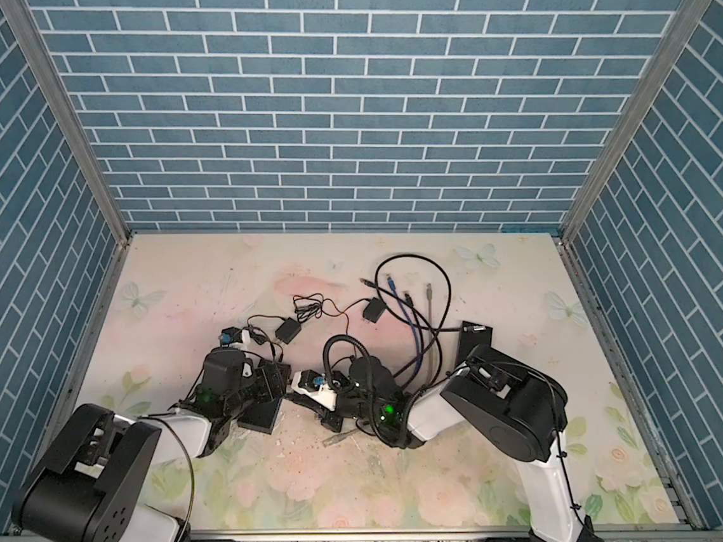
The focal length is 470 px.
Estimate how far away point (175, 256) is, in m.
1.197
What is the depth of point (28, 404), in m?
0.885
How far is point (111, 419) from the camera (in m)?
0.514
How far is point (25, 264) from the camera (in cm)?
87.7
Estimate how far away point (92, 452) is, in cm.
50.5
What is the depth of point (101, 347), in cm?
102.7
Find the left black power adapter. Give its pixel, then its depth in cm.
(290, 329), 103.0 cm
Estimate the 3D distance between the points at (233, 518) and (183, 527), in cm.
14.7
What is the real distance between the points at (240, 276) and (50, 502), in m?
0.742
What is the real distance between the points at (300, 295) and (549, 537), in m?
0.663
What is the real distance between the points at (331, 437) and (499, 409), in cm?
42.0
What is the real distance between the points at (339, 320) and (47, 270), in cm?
61.6
